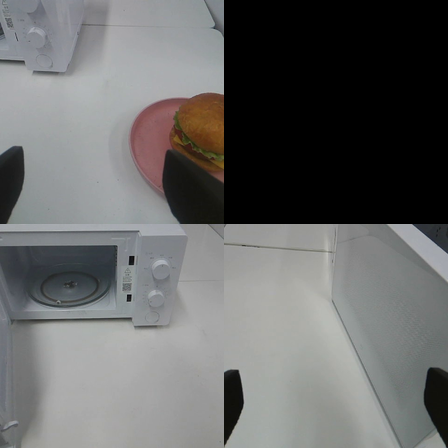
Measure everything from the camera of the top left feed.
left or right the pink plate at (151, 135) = right
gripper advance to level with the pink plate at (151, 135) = 0.267 meters
